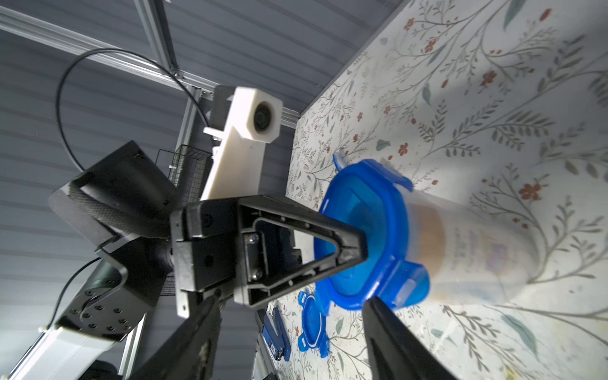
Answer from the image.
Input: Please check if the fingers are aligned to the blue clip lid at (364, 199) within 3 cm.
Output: no
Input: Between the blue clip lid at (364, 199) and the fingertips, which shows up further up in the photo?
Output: In the photo, the blue clip lid at (364, 199) appears further up.
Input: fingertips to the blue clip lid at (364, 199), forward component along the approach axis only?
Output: 5.3 cm in the pointing direction.
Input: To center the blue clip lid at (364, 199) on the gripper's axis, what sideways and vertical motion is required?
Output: It's 4.2 cm to the right and 2.2 cm up.
